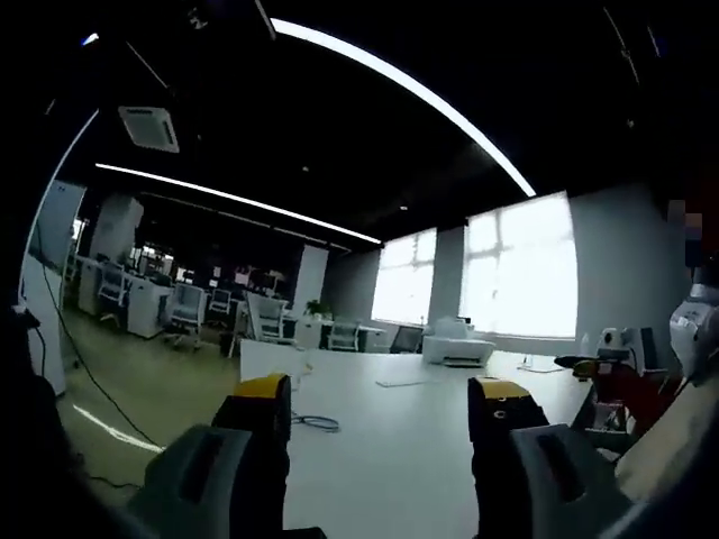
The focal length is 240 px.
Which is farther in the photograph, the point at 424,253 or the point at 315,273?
the point at 315,273

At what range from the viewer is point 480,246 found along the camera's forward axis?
3324 millimetres

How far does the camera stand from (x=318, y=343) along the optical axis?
3.302 metres

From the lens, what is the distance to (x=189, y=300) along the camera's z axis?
2580mm

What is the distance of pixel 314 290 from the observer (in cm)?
577.0

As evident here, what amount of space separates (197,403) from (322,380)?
1563 millimetres

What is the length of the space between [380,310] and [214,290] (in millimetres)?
3792

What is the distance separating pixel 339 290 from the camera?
247.05 inches

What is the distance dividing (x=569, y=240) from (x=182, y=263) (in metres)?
6.117

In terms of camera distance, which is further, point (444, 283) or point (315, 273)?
point (315, 273)

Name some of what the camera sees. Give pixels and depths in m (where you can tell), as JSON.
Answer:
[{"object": "thin cable", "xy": [317, 421]}, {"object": "white table", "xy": [382, 449], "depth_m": 0.314}]

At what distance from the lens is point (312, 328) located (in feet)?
10.796

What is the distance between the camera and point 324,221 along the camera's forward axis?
14.479ft

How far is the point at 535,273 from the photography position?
2.538 metres

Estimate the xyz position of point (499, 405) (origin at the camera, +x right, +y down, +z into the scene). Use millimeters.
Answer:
(48, 53, 71)

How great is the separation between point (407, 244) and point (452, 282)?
1.483 m

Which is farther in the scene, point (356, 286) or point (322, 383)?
point (356, 286)

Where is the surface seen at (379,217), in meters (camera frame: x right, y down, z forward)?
(0.071, -0.967, 4.259)
